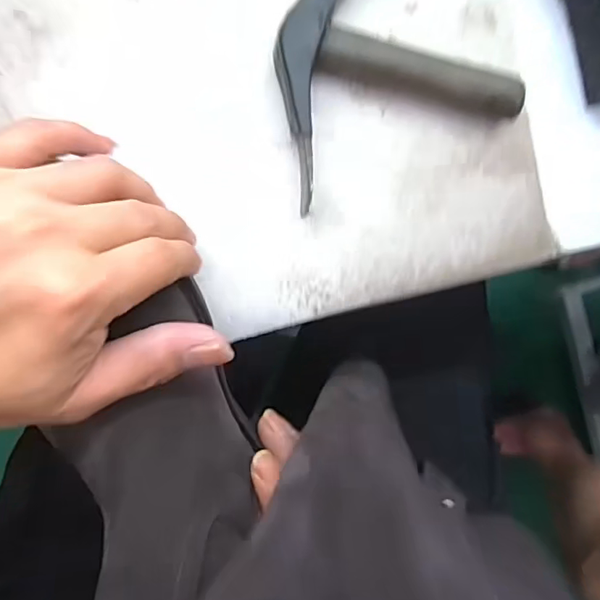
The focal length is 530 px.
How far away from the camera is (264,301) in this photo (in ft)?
0.950

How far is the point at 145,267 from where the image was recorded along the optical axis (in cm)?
19.8

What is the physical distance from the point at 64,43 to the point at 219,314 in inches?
6.75

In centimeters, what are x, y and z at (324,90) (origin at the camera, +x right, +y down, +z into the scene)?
(1.3, -11.8, 28.9)

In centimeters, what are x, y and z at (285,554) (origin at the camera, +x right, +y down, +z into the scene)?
(-0.5, 6.9, 15.5)

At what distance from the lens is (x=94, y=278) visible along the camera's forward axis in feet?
0.577

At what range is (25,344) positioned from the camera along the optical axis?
17.2 cm

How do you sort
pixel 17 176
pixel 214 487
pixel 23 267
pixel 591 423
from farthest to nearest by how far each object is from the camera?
pixel 591 423
pixel 214 487
pixel 17 176
pixel 23 267

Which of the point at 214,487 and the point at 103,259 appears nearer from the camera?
the point at 103,259

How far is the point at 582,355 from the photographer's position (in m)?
0.986

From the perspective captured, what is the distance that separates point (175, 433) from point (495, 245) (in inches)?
7.85

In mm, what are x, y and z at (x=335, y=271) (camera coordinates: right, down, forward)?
(18, -17, 292)

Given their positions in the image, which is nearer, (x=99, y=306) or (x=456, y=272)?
(x=99, y=306)

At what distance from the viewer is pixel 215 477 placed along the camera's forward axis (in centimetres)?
21.4

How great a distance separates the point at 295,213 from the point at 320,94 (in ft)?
0.224

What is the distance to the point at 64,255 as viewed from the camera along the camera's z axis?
172mm

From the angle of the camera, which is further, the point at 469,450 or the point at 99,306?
the point at 469,450

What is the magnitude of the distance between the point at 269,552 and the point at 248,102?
0.723 feet

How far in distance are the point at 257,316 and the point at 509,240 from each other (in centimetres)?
14.5

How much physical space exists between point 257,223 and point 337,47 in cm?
10.2

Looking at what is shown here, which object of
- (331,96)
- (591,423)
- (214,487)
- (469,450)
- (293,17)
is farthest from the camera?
(591,423)

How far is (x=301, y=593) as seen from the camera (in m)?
0.152

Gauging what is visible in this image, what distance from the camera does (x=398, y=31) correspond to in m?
0.294
